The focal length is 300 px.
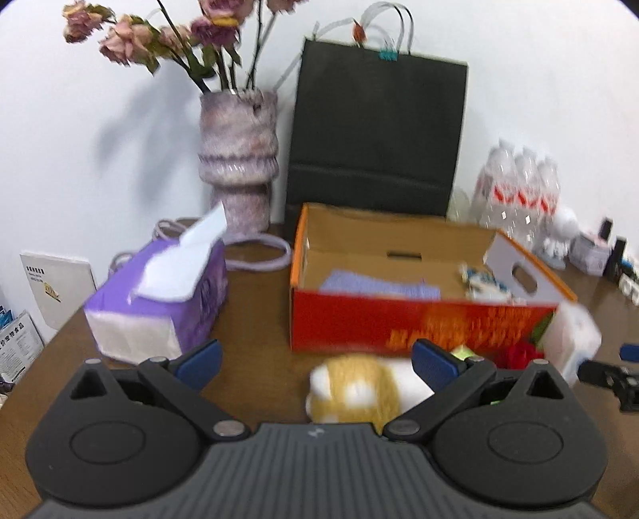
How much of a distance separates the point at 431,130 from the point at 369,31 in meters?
0.23

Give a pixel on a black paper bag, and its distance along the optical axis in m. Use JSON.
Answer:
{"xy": [376, 136], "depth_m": 0.399}

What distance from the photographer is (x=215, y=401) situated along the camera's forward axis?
0.689 ft

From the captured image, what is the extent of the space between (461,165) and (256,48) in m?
0.42

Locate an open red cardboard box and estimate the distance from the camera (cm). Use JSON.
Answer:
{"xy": [399, 323], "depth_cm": 24.7}

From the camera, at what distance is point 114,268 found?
382 millimetres

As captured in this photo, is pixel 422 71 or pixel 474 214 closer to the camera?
pixel 422 71

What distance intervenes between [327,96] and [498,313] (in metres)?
0.35

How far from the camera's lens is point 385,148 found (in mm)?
405

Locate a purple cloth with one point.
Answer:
(380, 288)

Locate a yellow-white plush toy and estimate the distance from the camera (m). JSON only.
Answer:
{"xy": [360, 387], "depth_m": 0.169}

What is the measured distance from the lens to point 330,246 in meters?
0.46

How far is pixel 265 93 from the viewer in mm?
380

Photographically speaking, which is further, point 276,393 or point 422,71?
point 422,71

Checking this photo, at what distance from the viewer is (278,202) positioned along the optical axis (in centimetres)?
54.1

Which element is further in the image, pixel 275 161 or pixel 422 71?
pixel 275 161

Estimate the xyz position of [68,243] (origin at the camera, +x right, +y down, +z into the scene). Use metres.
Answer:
(-0.713, -0.070, 0.630)

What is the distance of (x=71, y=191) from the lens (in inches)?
21.91

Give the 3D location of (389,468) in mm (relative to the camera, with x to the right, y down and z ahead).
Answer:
(14, 38, 46)

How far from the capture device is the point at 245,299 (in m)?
0.33

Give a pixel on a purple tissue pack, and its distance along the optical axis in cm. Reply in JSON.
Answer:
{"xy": [160, 304], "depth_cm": 19.8}

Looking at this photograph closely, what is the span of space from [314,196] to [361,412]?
339 millimetres
